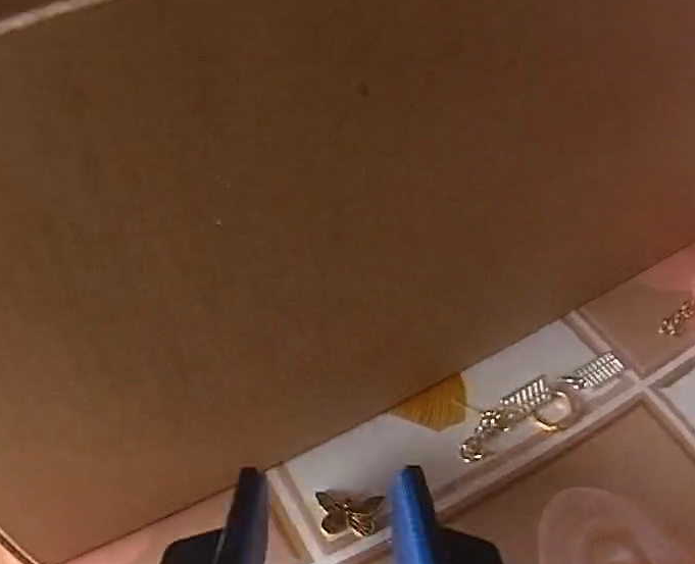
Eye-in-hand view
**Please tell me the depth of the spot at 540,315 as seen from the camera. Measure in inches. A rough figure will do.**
7 inches.

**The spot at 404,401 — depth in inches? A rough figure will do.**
6 inches.

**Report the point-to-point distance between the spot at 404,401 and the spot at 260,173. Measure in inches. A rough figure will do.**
3 inches.

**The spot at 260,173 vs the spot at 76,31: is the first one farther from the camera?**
Yes.

